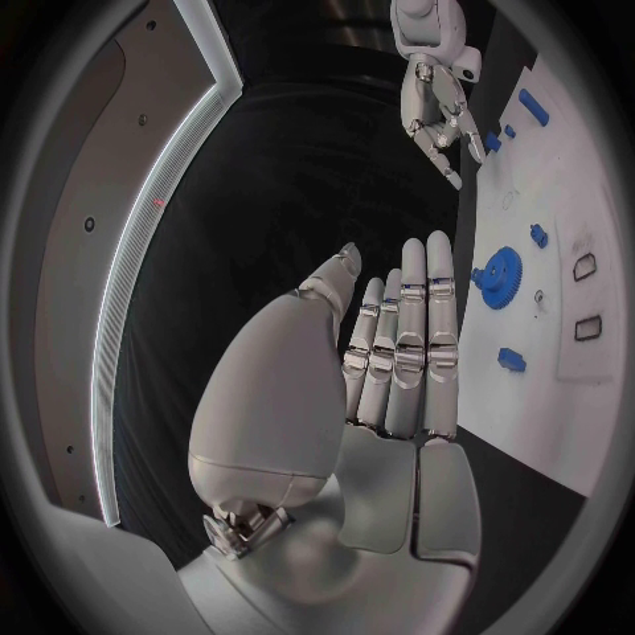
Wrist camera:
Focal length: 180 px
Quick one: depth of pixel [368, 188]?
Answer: 59.8 cm.
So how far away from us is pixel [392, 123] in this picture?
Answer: 61.5 cm.
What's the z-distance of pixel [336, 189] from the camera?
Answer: 60.9 cm.
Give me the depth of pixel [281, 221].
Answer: 63.0 cm.
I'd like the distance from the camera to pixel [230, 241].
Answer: 66.1 cm.
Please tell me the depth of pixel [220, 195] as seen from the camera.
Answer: 72.2 cm.
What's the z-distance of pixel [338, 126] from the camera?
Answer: 65.5 cm.
